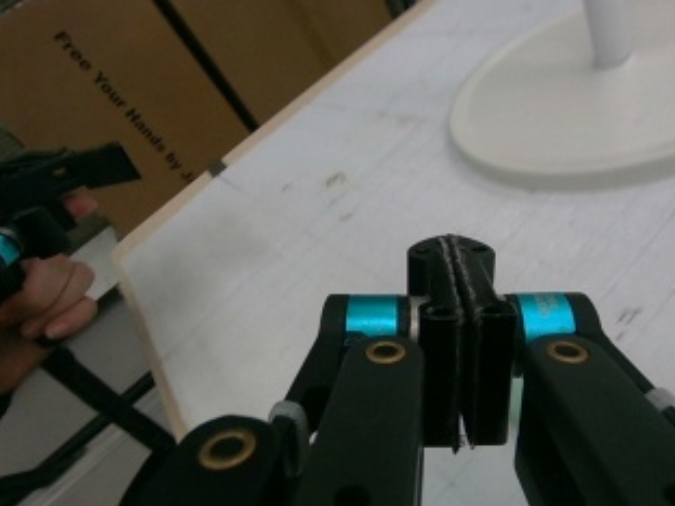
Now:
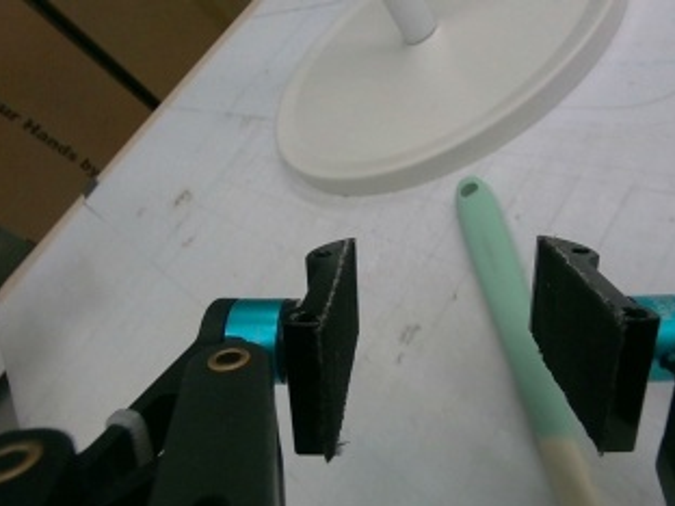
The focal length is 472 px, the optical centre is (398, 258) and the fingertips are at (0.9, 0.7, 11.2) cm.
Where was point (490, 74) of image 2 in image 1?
out of view
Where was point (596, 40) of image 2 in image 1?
out of view
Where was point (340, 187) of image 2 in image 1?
[527, 181]
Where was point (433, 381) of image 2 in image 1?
[665, 358]
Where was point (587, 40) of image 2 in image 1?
out of view
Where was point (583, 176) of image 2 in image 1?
out of view
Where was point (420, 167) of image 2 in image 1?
[619, 173]
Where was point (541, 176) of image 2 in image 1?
out of view
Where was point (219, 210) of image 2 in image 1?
[381, 193]
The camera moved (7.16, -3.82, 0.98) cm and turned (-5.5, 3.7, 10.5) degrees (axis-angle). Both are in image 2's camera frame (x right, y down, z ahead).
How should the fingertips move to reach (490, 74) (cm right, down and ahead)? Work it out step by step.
Same point in image 1: out of view, so can't triangulate
Depth ≈ 21.0 cm
Right of the camera = (x − centre x) × depth / focal length = (490 − 398) × 21.0 / 472 = 4.1 cm
Down from the camera = (y − centre y) × depth / focal length = (74 − 258) × 21.0 / 472 = -8.2 cm
From the fingertips = (right, down, depth) − fingertips = (4.1, -8.2, 21.0) − (0.9, 0.7, 11.2) = (3.2, -8.9, 9.8) cm
Between the fingers? no
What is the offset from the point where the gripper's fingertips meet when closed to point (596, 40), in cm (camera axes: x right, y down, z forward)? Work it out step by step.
Same point in image 1: out of view, so can't triangulate
Depth ≈ 19.2 cm
Right of the camera = (x − centre x) × depth / focal length = (596 − 398) × 19.2 / 472 = 8.1 cm
Down from the camera = (y − centre y) × depth / focal length = (40 − 258) × 19.2 / 472 = -8.9 cm
From the fingertips = (right, down, depth) − fingertips = (8.1, -8.9, 19.2) − (0.9, 0.7, 11.2) = (7.2, -9.6, 8.0) cm
Between the fingers? no
